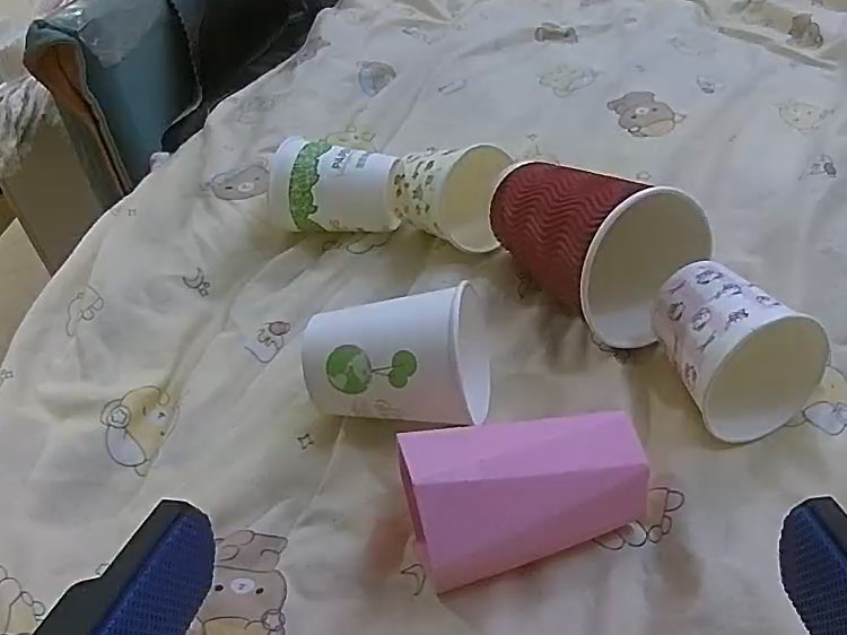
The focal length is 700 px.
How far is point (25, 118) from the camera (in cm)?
73.6
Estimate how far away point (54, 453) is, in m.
0.331
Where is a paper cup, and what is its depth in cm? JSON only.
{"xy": [747, 355], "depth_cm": 28.3}
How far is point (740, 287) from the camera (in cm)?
31.1
